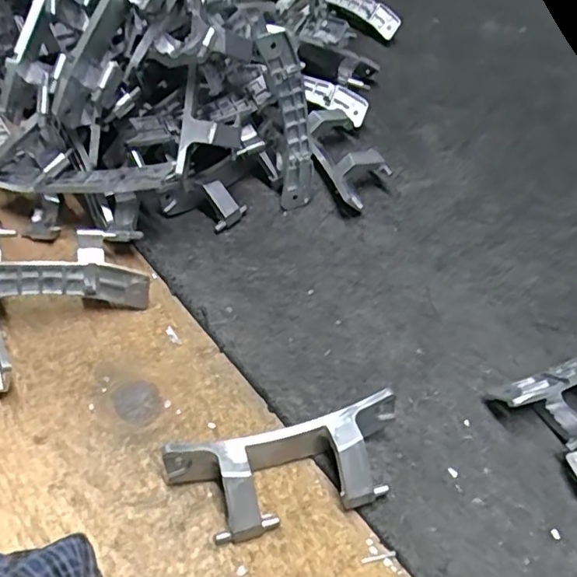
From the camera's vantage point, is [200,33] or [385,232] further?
[385,232]

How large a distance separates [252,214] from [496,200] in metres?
0.246

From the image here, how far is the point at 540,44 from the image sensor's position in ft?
2.530

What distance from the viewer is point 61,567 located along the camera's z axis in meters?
0.255

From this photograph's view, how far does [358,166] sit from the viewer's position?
20.80 inches

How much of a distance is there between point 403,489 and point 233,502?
0.116 metres

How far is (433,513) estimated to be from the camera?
14.32 inches

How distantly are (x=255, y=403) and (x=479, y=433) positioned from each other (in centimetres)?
16.5

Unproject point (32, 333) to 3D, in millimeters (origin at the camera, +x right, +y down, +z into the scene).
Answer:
(-194, 34, 423)

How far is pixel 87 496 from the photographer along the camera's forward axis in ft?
1.148

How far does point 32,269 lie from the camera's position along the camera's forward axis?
401 mm

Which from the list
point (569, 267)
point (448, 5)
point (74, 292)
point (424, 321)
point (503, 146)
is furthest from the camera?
point (448, 5)

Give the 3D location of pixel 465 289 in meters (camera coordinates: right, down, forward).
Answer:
(0.155, 0.001, 0.491)

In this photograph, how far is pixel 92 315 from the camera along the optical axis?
17.19 inches

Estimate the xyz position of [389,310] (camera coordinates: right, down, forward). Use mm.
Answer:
(85, 19, 472)

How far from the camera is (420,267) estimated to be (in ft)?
1.647

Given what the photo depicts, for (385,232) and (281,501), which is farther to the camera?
(385,232)

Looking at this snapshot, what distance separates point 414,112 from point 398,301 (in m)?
0.276

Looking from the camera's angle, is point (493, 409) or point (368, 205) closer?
point (493, 409)

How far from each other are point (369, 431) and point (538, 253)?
0.264 meters

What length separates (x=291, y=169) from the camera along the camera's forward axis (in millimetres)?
519

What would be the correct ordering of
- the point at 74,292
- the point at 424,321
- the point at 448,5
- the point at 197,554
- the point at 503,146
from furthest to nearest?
1. the point at 448,5
2. the point at 503,146
3. the point at 424,321
4. the point at 74,292
5. the point at 197,554

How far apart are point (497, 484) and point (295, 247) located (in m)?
0.253
